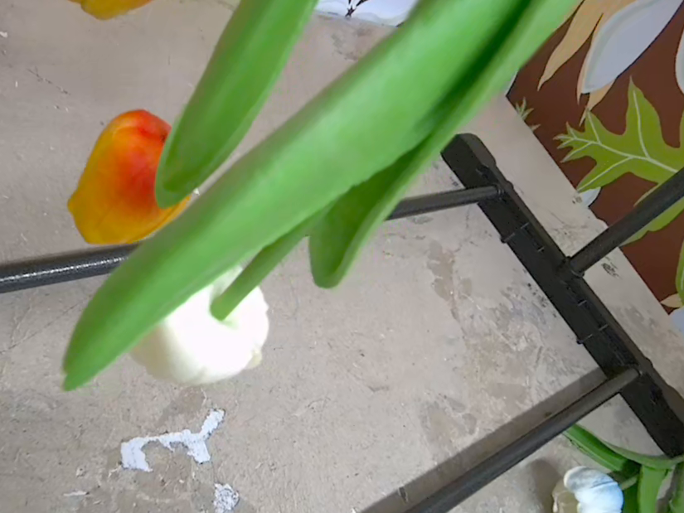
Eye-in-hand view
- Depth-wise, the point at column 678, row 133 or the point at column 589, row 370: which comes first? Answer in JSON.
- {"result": "point at column 589, row 370"}
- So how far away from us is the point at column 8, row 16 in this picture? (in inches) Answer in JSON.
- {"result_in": 15.0}
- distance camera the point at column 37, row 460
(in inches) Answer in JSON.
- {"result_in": 8.7}
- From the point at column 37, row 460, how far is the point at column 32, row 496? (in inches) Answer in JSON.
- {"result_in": 0.6}
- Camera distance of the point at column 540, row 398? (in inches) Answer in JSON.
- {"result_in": 17.4}
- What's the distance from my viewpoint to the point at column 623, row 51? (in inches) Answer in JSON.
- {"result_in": 29.3}
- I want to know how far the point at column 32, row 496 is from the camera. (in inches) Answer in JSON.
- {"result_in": 8.3}
